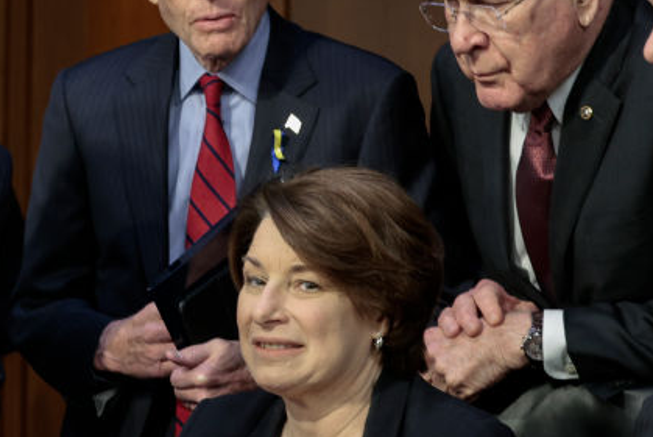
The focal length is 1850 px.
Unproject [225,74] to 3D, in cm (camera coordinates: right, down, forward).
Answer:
(-17, -25, 314)

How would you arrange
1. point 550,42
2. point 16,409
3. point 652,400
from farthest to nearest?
point 16,409 > point 550,42 > point 652,400

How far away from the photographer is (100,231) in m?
3.13

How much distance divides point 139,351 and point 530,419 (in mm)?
619

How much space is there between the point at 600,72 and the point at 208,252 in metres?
0.68

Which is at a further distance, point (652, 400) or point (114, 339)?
point (114, 339)

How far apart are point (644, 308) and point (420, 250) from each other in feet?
1.26

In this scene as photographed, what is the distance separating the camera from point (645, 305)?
2739mm

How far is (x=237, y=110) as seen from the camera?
3.14 meters

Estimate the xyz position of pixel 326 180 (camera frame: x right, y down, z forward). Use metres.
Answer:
(0.00, -0.05, 2.54)

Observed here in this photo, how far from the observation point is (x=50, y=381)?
3102mm

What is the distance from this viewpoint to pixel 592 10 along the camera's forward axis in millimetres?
2908

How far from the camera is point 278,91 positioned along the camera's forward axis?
310 centimetres

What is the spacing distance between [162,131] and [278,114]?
0.20 m

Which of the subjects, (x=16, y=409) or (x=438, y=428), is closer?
(x=438, y=428)

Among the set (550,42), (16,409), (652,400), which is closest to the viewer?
(652,400)

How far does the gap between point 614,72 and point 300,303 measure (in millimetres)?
695

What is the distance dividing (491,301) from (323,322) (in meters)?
0.36

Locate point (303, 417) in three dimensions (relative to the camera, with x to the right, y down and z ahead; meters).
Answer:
(-0.03, 0.27, 2.52)

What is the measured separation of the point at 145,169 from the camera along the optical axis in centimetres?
310

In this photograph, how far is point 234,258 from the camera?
2.62m

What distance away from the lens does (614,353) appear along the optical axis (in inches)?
105
